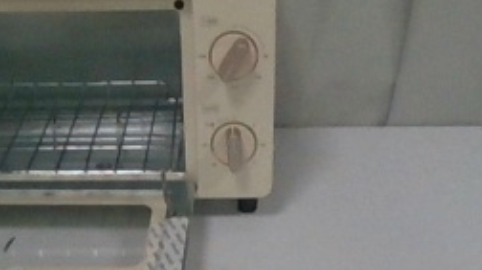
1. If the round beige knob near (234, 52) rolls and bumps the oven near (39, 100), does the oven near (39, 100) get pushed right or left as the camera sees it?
left
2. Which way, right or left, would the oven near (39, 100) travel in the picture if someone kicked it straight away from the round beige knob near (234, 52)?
left
